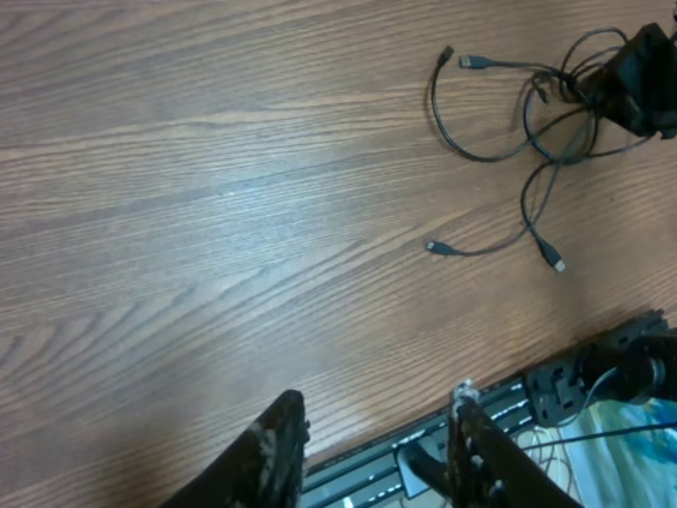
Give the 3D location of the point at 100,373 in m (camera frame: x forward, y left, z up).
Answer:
(0.426, 0.209, -0.106)

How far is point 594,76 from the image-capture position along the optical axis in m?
0.50

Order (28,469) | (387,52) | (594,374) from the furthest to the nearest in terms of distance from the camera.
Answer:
(387,52) → (594,374) → (28,469)

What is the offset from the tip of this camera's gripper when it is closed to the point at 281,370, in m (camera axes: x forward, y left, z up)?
(0.371, 0.064, -0.082)

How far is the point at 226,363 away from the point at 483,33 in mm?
509

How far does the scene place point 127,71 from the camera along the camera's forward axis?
1.523 feet

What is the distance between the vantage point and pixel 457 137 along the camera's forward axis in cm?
55.2

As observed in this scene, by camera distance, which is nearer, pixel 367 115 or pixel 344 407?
pixel 344 407

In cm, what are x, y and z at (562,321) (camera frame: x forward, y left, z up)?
(55.9, -28.6, -8.6)

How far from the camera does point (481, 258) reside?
1.769 ft

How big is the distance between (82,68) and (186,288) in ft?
0.75

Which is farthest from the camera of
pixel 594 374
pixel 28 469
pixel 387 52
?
pixel 387 52

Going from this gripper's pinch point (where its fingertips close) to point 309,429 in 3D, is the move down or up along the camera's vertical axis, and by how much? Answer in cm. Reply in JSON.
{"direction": "down", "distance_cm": 14.3}

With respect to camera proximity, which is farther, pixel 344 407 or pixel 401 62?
pixel 401 62

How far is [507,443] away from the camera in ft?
0.23

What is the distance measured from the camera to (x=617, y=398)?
455 millimetres

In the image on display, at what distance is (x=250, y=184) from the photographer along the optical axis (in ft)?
1.58

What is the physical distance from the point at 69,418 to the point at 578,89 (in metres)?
0.70

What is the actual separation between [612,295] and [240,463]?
64.7 cm

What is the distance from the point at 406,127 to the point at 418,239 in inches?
5.24

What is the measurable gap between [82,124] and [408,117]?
334 millimetres

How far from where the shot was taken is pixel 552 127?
0.59 meters

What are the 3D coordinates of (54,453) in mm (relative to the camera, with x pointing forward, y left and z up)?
(411, 239, -169)

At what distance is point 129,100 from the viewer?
0.46m

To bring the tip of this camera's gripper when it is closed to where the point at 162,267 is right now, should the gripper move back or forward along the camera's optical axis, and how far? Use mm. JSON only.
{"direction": "forward", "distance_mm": 355}

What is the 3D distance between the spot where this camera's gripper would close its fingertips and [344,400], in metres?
0.40

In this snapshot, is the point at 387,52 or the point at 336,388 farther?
the point at 387,52
